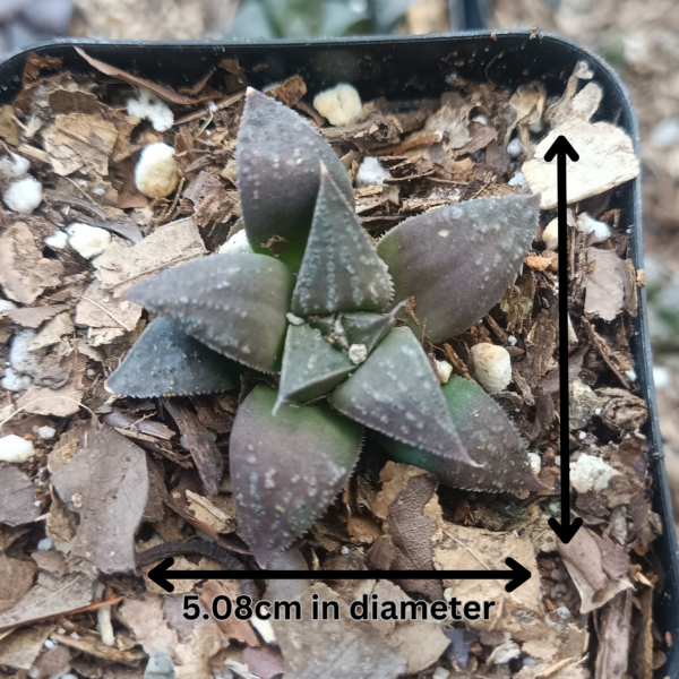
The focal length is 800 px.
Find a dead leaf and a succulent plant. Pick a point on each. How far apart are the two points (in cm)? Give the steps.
Dead leaf: at (105, 498), depth ≈ 11.1 cm
Succulent plant: at (333, 334), depth ≈ 9.8 cm
Gap in the image plane ≈ 3.9 cm
Depth gap = 11.1 - 9.8 = 1.3 cm
Straight-line distance = √(gap in the image plane² + depth gap²) = √(3.9² + 1.3²) = 4.1 cm
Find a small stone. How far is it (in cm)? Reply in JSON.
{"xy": [156, 171], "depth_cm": 12.1}
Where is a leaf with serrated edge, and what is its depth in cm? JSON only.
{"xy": [281, 173], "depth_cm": 9.9}
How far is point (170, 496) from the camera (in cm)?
11.3
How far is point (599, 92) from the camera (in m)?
0.12
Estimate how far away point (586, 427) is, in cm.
11.6
